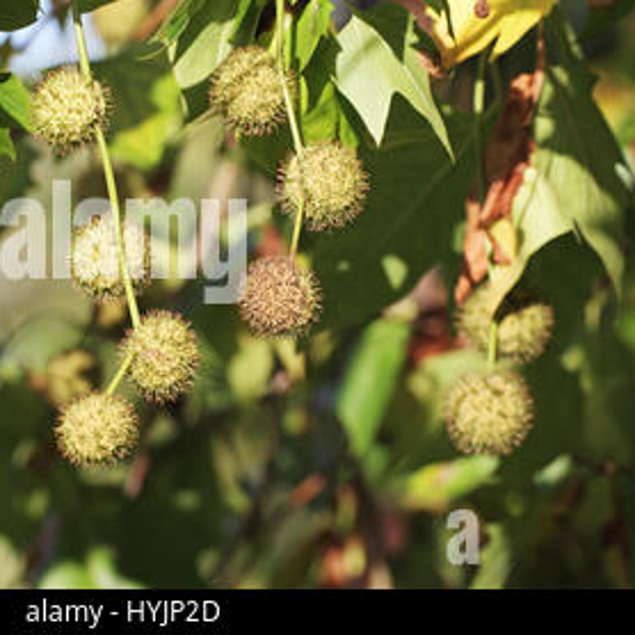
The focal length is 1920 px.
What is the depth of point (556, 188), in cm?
72.5
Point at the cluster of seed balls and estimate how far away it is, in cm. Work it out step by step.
Location: (101, 282)
Edge pixels: (69, 67), (133, 446)
Size in the image = sqrt((133 - 69)^2 + (446 - 67)^2) = 384 px
Actual size: about 12.0 cm
Depth = focal length * actual size / size in the image = 1920 * 12.0 / 384 = 60.0 cm
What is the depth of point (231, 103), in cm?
60.5
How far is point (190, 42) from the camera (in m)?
0.632
